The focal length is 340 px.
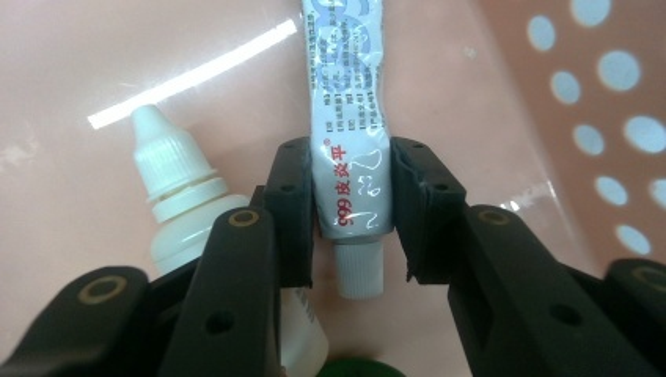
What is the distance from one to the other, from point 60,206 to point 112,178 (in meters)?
0.020

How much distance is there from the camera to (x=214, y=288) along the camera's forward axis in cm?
5.7

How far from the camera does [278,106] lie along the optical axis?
0.348ft

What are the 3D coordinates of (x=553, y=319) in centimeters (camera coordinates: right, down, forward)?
(3.3, 1.9, 5.0)

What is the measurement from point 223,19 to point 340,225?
7.2 centimetres

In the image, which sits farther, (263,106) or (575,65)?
(263,106)

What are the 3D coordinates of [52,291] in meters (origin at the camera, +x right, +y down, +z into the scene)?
(-0.094, 0.034, 0.113)

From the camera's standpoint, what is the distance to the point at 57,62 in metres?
0.104

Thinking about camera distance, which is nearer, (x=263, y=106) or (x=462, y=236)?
(x=462, y=236)

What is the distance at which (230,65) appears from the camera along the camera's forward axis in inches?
4.12

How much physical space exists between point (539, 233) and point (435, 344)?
0.166ft

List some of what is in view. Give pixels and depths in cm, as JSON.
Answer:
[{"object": "white ointment tube", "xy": [346, 134], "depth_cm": 9.0}, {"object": "white dropper bottle", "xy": [176, 195], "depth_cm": 8.6}]

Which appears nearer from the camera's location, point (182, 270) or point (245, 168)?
point (182, 270)

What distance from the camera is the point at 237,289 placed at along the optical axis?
5.6cm

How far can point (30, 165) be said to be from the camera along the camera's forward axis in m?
0.108

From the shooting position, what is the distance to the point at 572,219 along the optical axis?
10.9 centimetres

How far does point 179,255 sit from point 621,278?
0.299 ft

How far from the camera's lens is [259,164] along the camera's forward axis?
0.354ft
